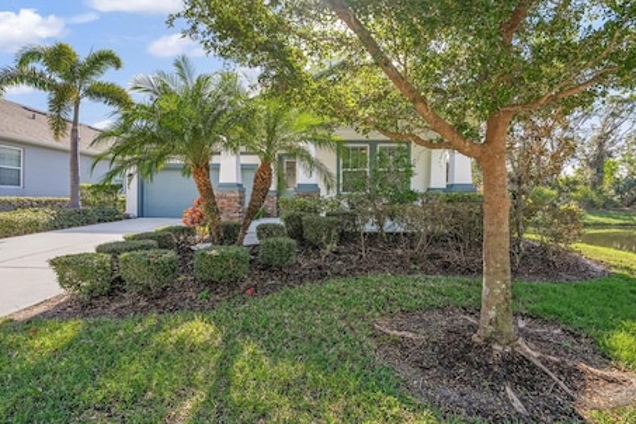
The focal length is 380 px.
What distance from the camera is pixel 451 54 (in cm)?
341

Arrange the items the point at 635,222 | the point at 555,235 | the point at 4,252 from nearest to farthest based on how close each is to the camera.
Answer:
1. the point at 555,235
2. the point at 4,252
3. the point at 635,222

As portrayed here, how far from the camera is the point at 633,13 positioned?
2586mm

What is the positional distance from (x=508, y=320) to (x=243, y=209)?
33.3ft

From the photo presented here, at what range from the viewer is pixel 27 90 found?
13582 millimetres

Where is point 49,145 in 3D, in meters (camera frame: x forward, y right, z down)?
(15.72, -10.91, -2.72)

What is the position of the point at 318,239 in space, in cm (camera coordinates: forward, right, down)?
(760, 0, 54)

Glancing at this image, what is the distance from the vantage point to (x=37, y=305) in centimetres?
511

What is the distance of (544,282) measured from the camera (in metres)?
6.14

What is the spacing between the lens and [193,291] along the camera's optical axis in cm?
531

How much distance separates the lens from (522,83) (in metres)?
2.89

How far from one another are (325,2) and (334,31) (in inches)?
36.4

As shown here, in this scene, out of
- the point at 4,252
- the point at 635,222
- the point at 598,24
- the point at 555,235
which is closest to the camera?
the point at 598,24

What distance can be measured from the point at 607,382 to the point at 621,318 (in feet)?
6.28

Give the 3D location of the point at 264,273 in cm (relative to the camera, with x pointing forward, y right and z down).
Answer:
(602, -83, 96)

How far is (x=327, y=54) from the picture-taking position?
432 cm

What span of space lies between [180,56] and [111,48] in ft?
31.0

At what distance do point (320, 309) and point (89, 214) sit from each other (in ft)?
41.5

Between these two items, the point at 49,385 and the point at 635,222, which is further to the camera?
the point at 635,222

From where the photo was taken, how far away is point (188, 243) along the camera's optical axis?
791cm

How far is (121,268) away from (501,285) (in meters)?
4.60

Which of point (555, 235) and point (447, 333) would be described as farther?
point (555, 235)

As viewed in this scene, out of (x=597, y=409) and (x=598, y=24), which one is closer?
(x=597, y=409)
